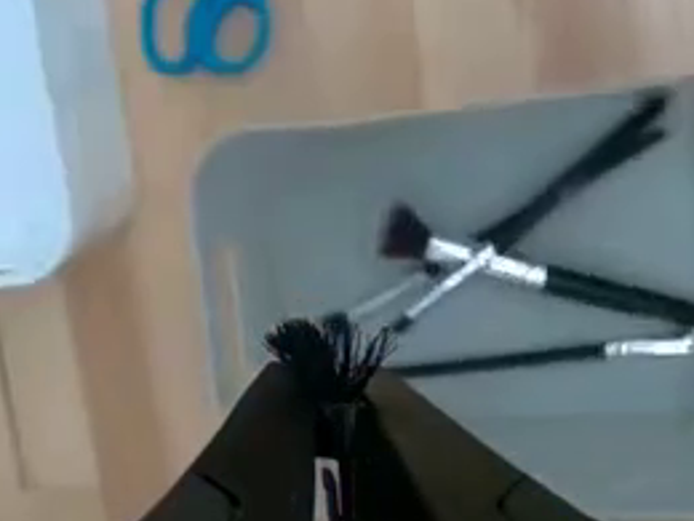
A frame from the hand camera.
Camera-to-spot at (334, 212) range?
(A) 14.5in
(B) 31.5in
(A) 14.5in
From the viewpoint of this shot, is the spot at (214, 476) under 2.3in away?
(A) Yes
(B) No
(B) No
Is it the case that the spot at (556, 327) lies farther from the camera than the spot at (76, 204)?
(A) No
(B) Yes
(B) Yes
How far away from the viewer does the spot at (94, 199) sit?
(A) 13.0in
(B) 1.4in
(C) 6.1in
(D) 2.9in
(A) 13.0in
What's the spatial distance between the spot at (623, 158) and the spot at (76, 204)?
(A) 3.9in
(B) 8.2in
(B) 8.2in
